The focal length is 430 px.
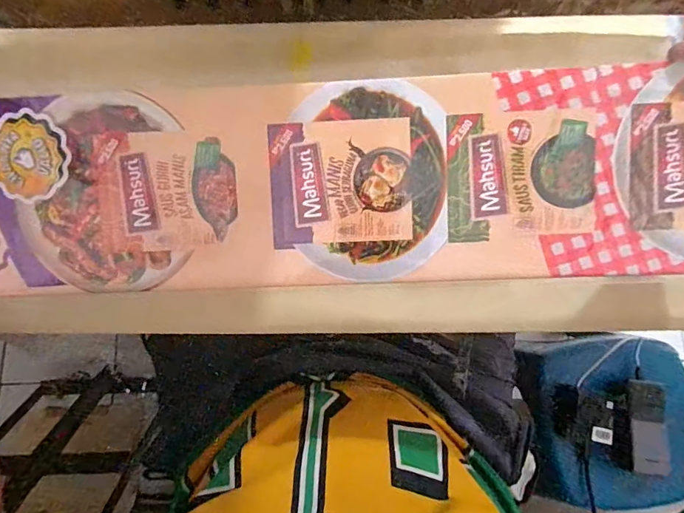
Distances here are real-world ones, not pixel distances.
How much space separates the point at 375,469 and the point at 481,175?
24.1 centimetres

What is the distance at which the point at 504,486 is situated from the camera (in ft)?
1.468

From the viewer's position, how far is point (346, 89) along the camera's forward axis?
0.850 feet

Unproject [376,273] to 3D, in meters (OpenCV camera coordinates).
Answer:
(0.021, 0.011, 0.273)

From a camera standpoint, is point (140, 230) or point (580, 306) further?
point (580, 306)

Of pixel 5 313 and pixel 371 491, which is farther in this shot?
pixel 5 313

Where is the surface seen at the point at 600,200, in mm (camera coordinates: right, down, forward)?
(156, -34, 262)

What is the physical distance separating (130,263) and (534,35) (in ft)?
1.355

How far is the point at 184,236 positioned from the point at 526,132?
0.220m

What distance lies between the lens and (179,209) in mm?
271

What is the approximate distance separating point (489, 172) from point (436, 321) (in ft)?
0.491

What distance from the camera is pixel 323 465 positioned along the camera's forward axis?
343 mm

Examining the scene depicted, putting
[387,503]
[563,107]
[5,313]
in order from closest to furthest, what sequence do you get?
[563,107]
[387,503]
[5,313]

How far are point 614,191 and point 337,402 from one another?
27.7cm

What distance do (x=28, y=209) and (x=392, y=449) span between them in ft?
1.045

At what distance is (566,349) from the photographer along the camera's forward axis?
2.377 feet

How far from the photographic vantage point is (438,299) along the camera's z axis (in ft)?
1.199

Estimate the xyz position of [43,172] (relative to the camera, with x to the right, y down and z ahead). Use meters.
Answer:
(-0.188, -0.053, 0.268)

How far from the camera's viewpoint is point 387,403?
41.0 cm

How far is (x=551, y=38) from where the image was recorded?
0.413m

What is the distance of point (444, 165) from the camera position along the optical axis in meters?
0.264

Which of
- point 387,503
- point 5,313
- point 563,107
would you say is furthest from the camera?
point 5,313

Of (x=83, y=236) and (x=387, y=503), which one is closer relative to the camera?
(x=83, y=236)
